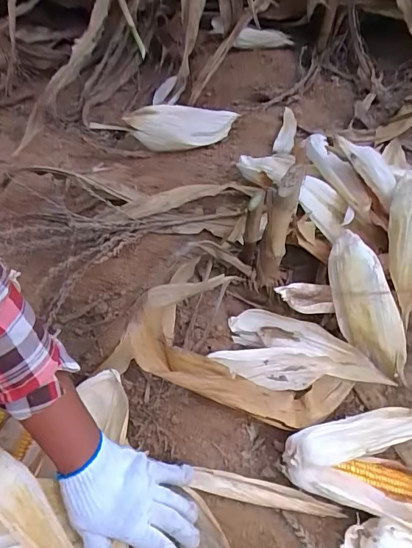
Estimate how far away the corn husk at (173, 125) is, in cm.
88.3
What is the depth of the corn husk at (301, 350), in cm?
60.8
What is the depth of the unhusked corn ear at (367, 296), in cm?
62.6
